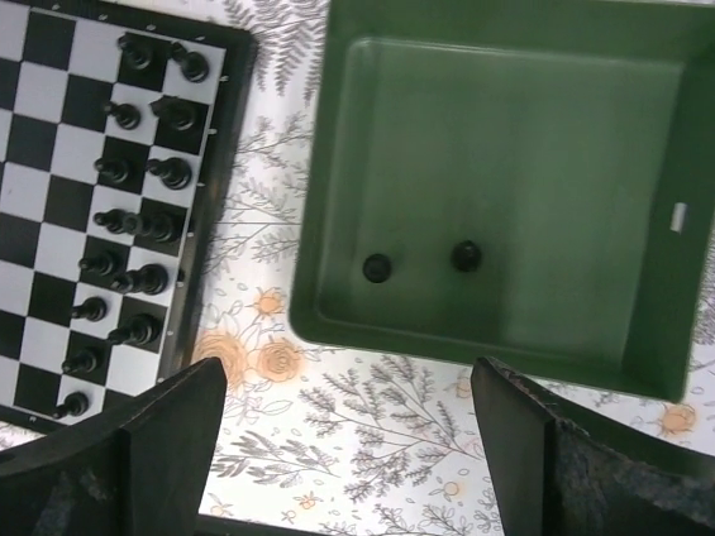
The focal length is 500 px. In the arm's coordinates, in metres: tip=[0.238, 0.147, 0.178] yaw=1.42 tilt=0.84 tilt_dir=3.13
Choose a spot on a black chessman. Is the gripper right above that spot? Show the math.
Black chessman: at (172, 171)
Going straight down, the gripper lands at: (387, 328)
Error right in the image ≈ -0.124 m
Error up in the image ≈ 0.096 m
Image right, in the arm's axes = (cos(yaw), sin(yaw)) = (cos(1.42), sin(1.42)) = (0.150, 0.989)
Image up, in the arm's axes = (-sin(yaw), cos(yaw)) = (-0.989, 0.150)
Move = error right × image right + error up × image up = -0.124 × (0.150, 0.989) + 0.096 × (-0.989, 0.150) = (-0.114, -0.108) m
New position = tip + move = (0.238, 0.147) + (-0.114, -0.108) = (0.124, 0.039) m
Distance to move = √((-0.114)² + (-0.108)²) = 0.157 m
Lined up (within 0.02 m)? 0.157 ≥ 0.02, so no
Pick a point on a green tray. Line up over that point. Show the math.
Green tray: at (552, 133)
Going straight down, the gripper lands at: (387, 328)
Error right in the image ≈ 0.098 m
Error up in the image ≈ 0.115 m
Image right, in the arm's axes = (cos(yaw), sin(yaw)) = (cos(1.42), sin(1.42)) = (0.150, 0.989)
Image up, in the arm's axes = (-sin(yaw), cos(yaw)) = (-0.989, 0.150)
Move = error right × image right + error up × image up = 0.098 × (0.150, 0.989) + 0.115 × (-0.989, 0.150) = (-0.099, 0.114) m
New position = tip + move = (0.238, 0.147) + (-0.099, 0.114) = (0.139, 0.261) m
Distance to move = √((-0.099)² + 0.114²) = 0.151 m
Lined up already (within 0.02 m)? 0.151 ≥ 0.02, so no
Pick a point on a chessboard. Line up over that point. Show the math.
Chessboard: at (90, 114)
Going straight down, the gripper lands at: (387, 328)
Error right in the image ≈ -0.181 m
Error up in the image ≈ 0.135 m
Image right, in the arm's axes = (cos(yaw), sin(yaw)) = (cos(1.42), sin(1.42)) = (0.150, 0.989)
Image up, in the arm's axes = (-sin(yaw), cos(yaw)) = (-0.989, 0.150)
Move = error right × image right + error up × image up = -0.181 × (0.150, 0.989) + 0.135 × (-0.989, 0.150) = (-0.161, -0.159) m
New position = tip + move = (0.238, 0.147) + (-0.161, -0.159) = (0.077, -0.012) m
Distance to move = √((-0.161)² + (-0.159)²) = 0.226 m
Lined up already (within 0.02 m)? 0.226 ≥ 0.02, so no
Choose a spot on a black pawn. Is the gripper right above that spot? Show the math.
Black pawn: at (191, 63)
Going straight down, the gripper lands at: (387, 328)
Error right in the image ≈ -0.111 m
Error up in the image ≈ 0.159 m
Image right, in the arm's axes = (cos(yaw), sin(yaw)) = (cos(1.42), sin(1.42)) = (0.150, 0.989)
Image up, in the arm's axes = (-sin(yaw), cos(yaw)) = (-0.989, 0.150)
Move = error right × image right + error up × image up = -0.111 × (0.150, 0.989) + 0.159 × (-0.989, 0.150) = (-0.174, -0.086) m
New position = tip + move = (0.238, 0.147) + (-0.174, -0.086) = (0.064, 0.061) m
Distance to move = √((-0.174)² + (-0.086)²) = 0.194 m
Lined up (within 0.02 m)? 0.194 ≥ 0.02, so no
